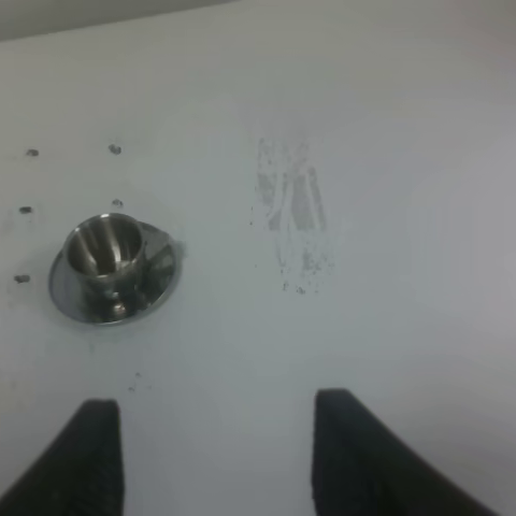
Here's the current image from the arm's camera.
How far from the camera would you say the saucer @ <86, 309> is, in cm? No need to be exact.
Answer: Depth: 45 centimeters.
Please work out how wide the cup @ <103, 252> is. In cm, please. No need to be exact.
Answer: Around 5 centimeters, I'd say.
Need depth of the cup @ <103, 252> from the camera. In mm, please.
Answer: Roughly 460 millimeters from the viewpoint.
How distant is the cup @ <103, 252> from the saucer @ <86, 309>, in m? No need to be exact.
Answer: Estimated: 0.04 meters.
